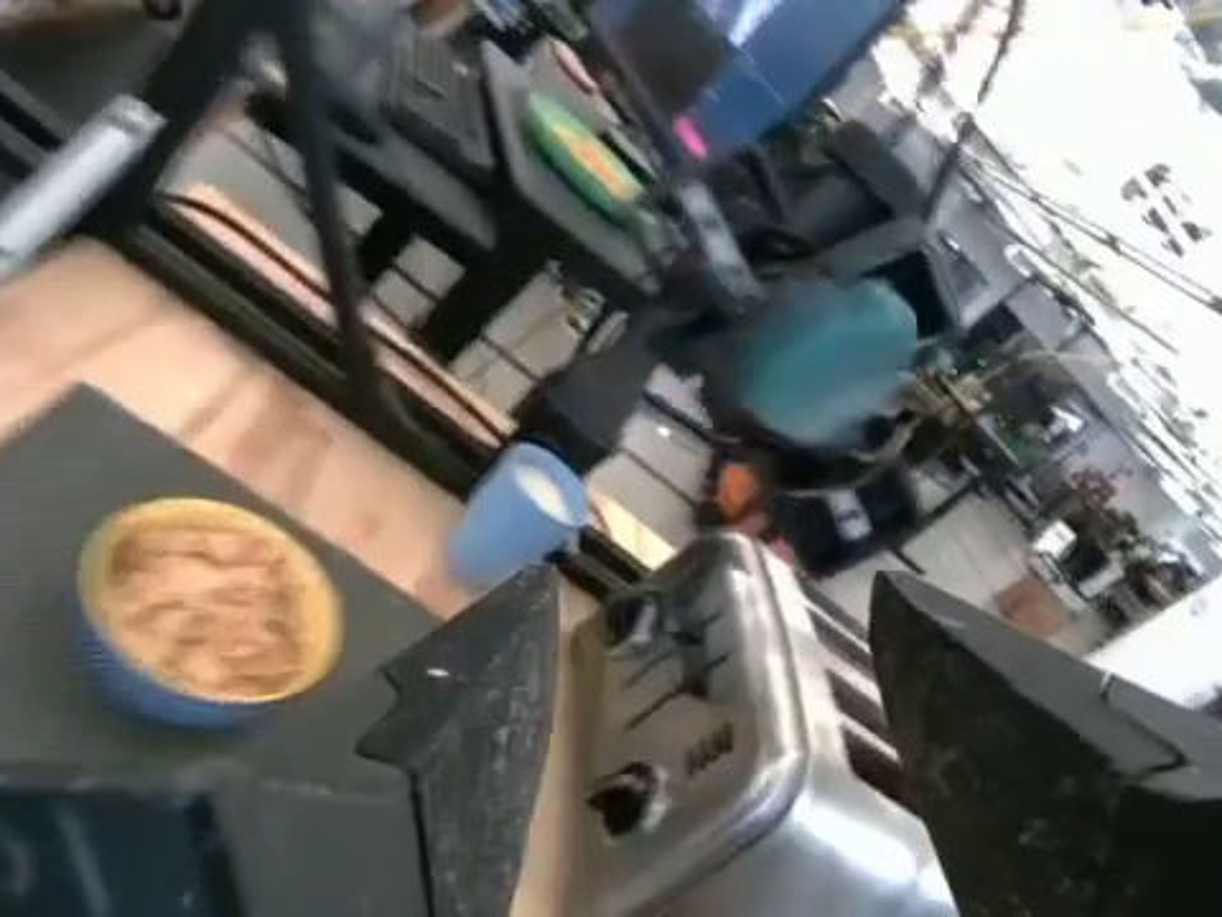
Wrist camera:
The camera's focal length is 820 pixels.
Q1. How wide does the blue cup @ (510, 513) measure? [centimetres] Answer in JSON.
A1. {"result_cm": 8.0}

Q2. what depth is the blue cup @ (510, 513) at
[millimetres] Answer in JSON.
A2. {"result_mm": 614}

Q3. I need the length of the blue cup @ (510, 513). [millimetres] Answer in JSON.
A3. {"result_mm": 127}

